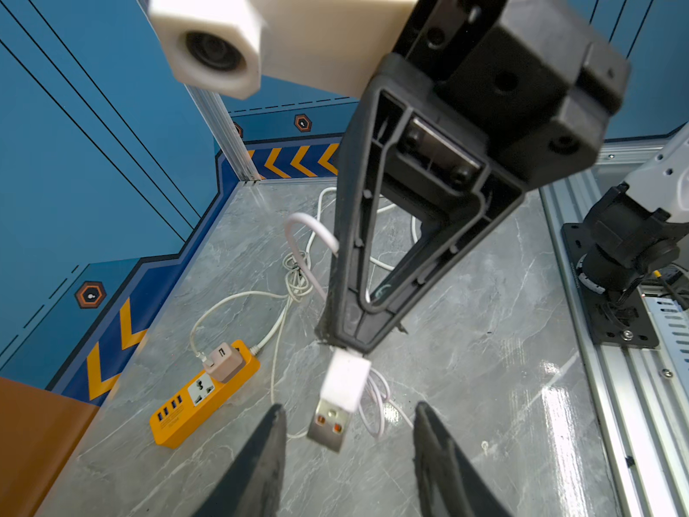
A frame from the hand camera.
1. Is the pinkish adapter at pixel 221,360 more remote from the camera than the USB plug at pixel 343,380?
Yes
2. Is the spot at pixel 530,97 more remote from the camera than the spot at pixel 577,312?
No
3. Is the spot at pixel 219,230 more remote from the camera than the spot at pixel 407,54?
Yes
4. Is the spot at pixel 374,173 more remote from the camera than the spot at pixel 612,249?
No
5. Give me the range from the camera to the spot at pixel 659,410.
It's about 0.328 m away.
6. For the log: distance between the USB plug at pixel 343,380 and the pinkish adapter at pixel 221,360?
Approximately 0.365 m.
